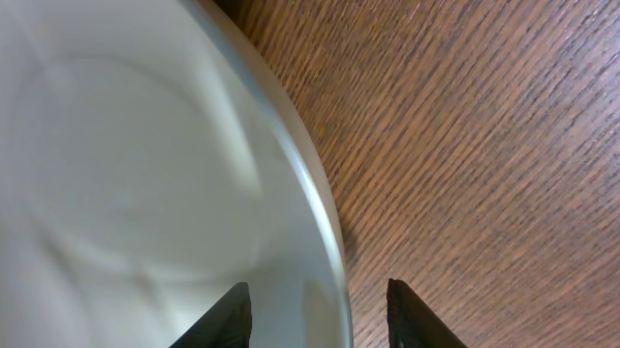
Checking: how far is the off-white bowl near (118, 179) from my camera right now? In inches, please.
5.0 in

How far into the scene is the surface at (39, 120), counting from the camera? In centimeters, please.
12.7 cm

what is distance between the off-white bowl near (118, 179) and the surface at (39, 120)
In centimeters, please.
3.7 cm

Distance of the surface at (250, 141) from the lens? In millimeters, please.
104 mm

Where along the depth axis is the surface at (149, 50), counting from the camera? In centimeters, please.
10.2 cm

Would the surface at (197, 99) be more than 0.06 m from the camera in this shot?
yes

